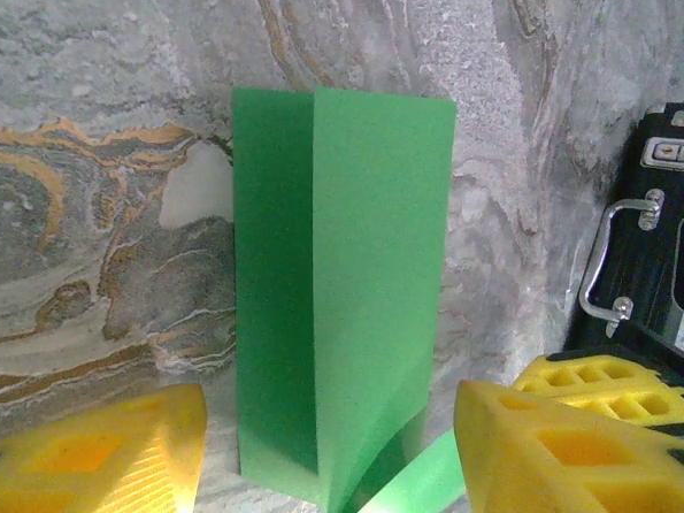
Forward distance along the approach axis, fingertips to the green paper at pixel [343, 173]? Tell me briefly.

Roughly 34 mm.

to point at the green paper at pixel [343, 173] how must the gripper move in left right and up down
Tell me briefly.

That's 3 mm to the right and 40 mm up.

Give the along-axis distance from the fingertip plane to the black case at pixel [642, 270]. Tell me briefly.

254 mm.

Quick one: depth of the metal handle? Tell me briefly.

Depth: 369 mm.

In image terms, is the metal handle left of the end effector? Write 1 for yes and 0 for no.

0

